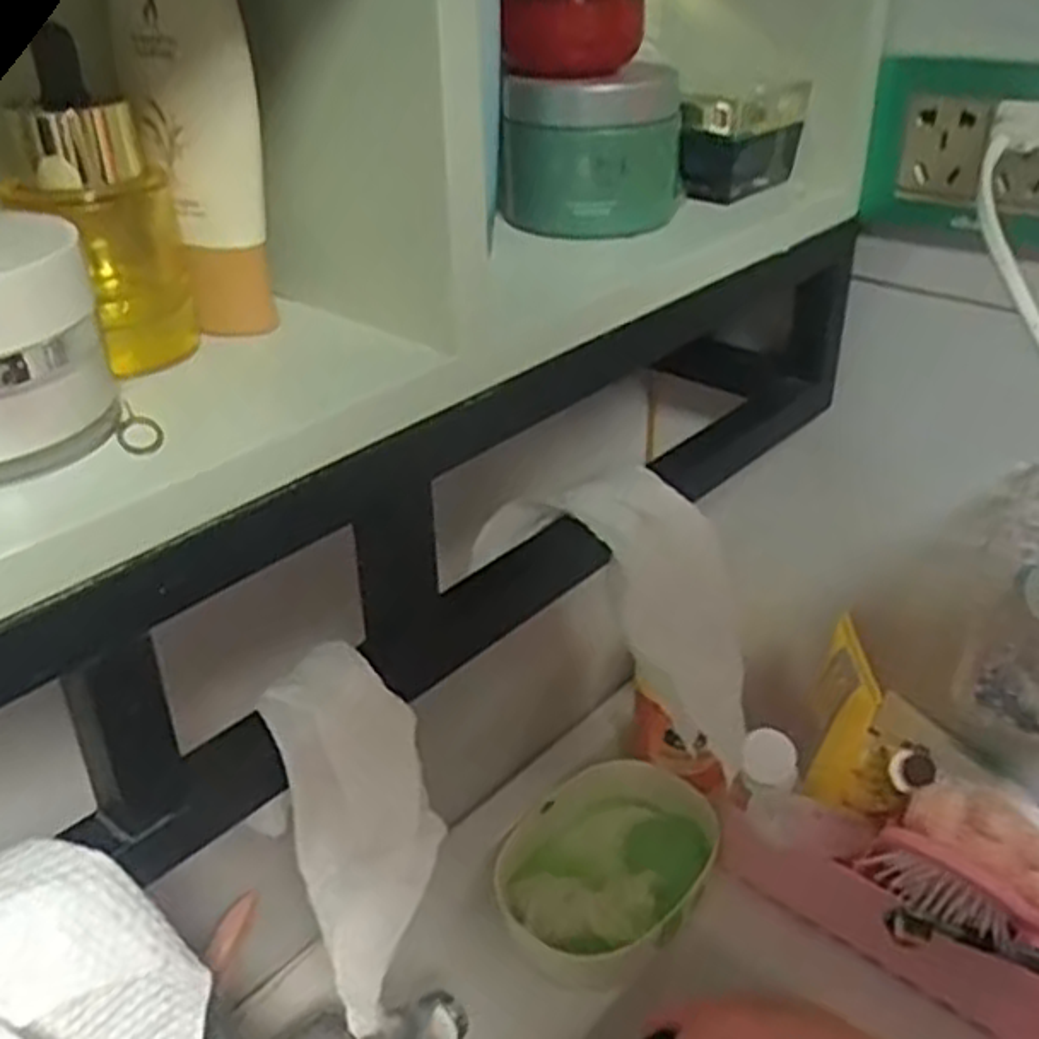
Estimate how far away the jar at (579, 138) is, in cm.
42.7
